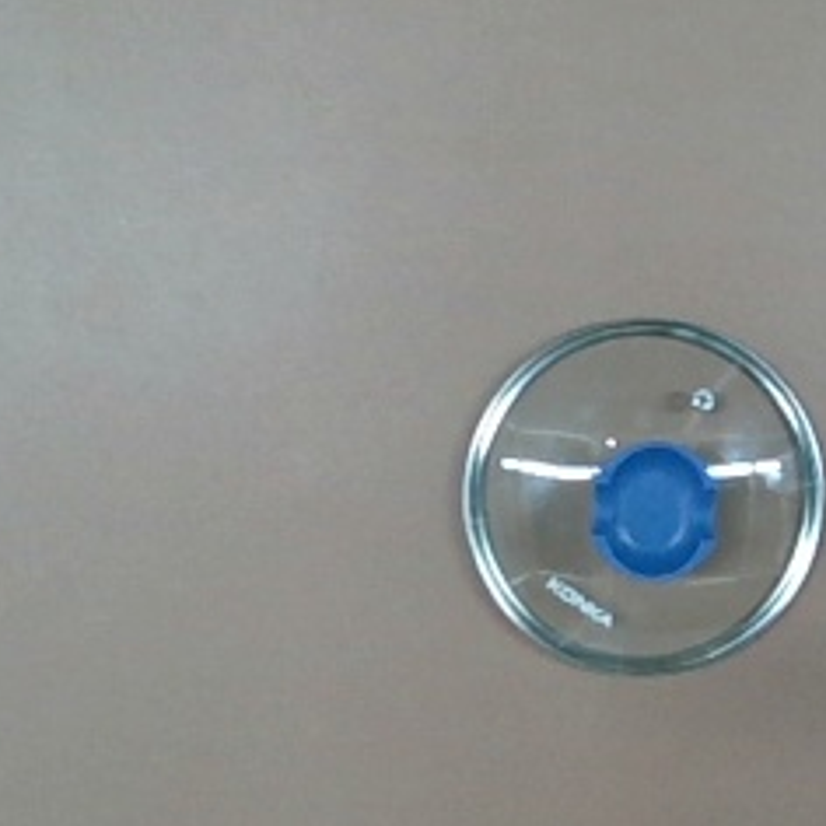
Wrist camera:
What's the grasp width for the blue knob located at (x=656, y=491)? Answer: 52 mm
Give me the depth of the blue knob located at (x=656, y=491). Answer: 595 mm
